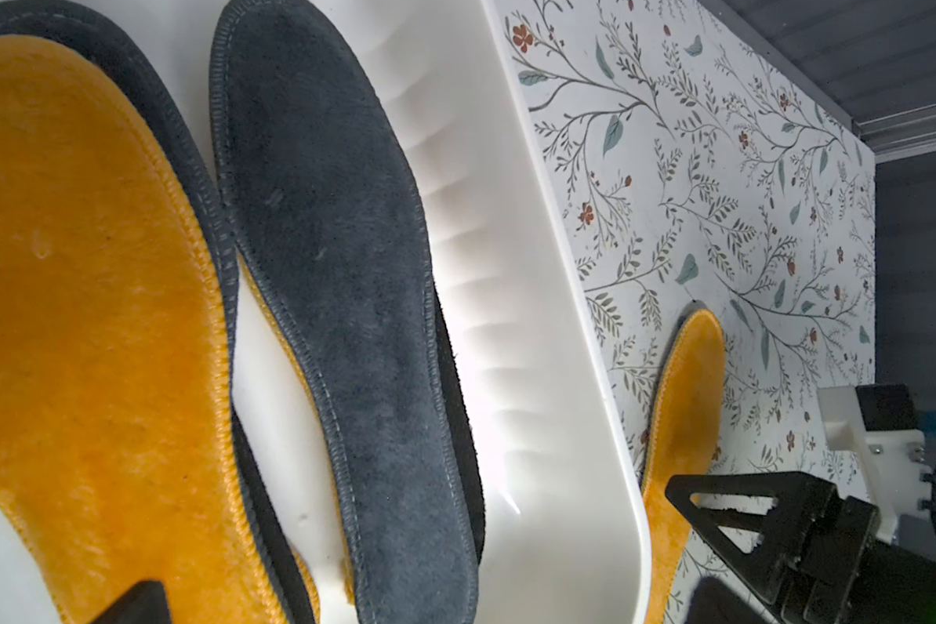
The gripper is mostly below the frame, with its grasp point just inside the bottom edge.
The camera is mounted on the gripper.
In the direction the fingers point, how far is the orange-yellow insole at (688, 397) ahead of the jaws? 24.5cm.
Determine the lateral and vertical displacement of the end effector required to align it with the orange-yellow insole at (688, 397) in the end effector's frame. Right 18.8cm / down 13.5cm.
